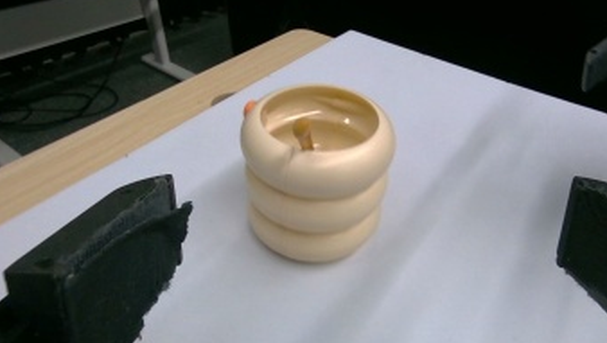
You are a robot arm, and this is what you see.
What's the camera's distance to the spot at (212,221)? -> The photo places the spot at (212,221) at a depth of 31.7 centimetres.
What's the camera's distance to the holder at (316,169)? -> The photo places the holder at (316,169) at a depth of 22.5 centimetres.
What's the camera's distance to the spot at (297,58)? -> The photo places the spot at (297,58) at a depth of 57.9 centimetres.
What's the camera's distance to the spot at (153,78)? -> The photo places the spot at (153,78) at a depth of 185.2 centimetres.
